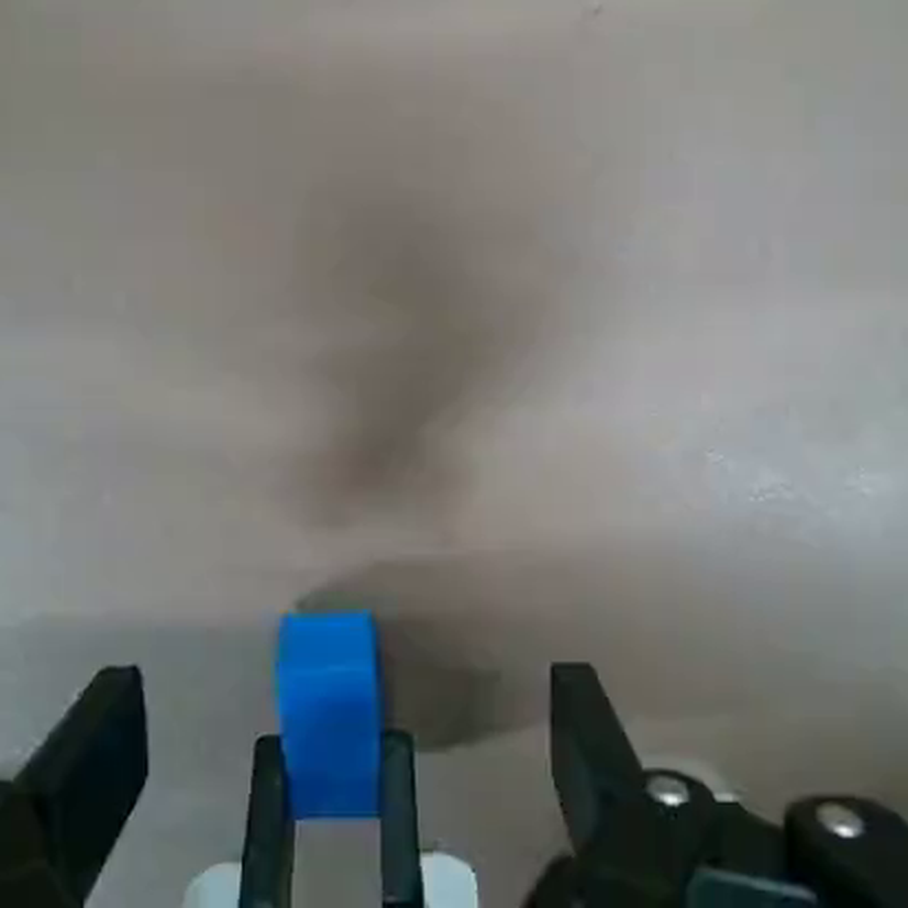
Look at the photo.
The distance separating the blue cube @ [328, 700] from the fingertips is 6 mm.
